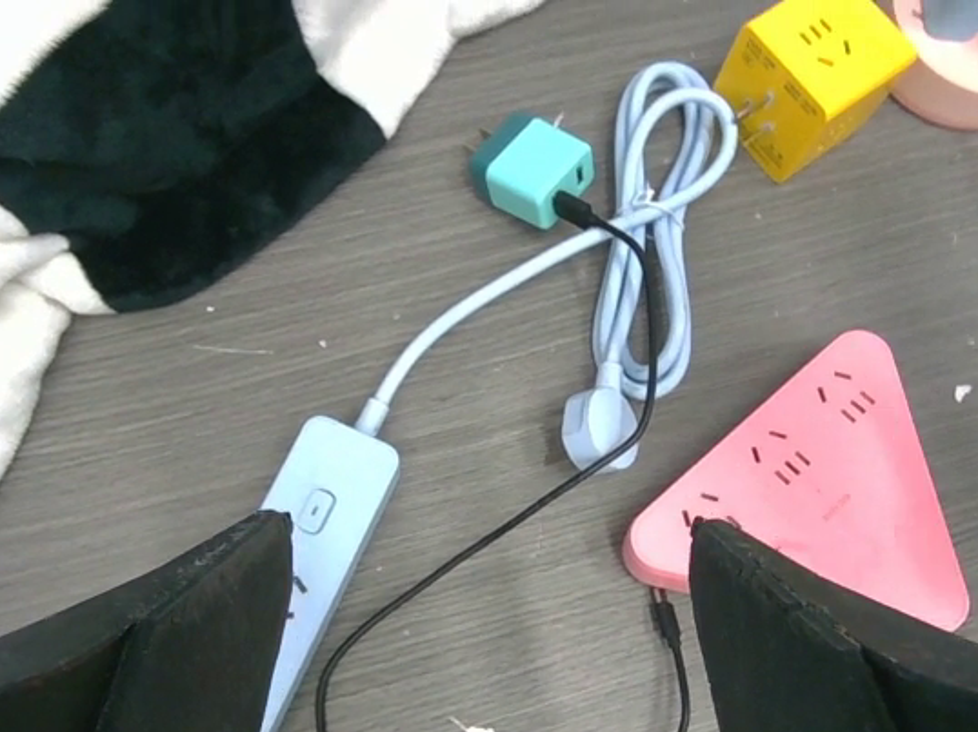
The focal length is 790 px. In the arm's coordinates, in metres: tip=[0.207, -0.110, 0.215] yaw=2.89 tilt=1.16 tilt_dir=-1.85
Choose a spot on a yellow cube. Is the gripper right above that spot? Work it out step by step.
Yellow cube: at (820, 55)
Spot straight below the gripper: (460, 611)
Offset right in the image ≈ 0.154 m
Offset up in the image ≈ 0.238 m
Image right, in the arm's axes = (cos(yaw), sin(yaw)) = (cos(2.89), sin(2.89)) = (-0.969, 0.249)
Image up, in the arm's axes = (-sin(yaw), cos(yaw)) = (-0.249, -0.969)
Move = offset right * image right + offset up * image up = 0.154 * (-0.969, 0.249) + 0.238 * (-0.249, -0.969) = (-0.208, -0.192) m
Target = tip + move = (0.207, -0.110) + (-0.208, -0.192) = (-0.001, -0.302) m
Length of the move = sqrt((-0.208)^2 + (-0.192)^2) = 0.283 m
Lined up (within 0.02 m)? 0.283 >= 0.02, so no
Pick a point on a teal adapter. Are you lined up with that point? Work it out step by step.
Teal adapter: at (531, 162)
Spot straight below the gripper: (460, 611)
Offset right in the image ≈ 0.028 m
Offset up in the image ≈ 0.197 m
Image right, in the arm's axes = (cos(yaw), sin(yaw)) = (cos(2.89), sin(2.89)) = (-0.969, 0.249)
Image up, in the arm's axes = (-sin(yaw), cos(yaw)) = (-0.249, -0.969)
Move = offset right * image right + offset up * image up = 0.028 * (-0.969, 0.249) + 0.197 * (-0.249, -0.969) = (-0.076, -0.184) m
Target = tip + move = (0.207, -0.110) + (-0.076, -0.184) = (0.131, -0.294) m
Length of the move = sqrt((-0.076)^2 + (-0.184)^2) = 0.199 m
Lined up (within 0.02 m)? 0.199 >= 0.02, so no
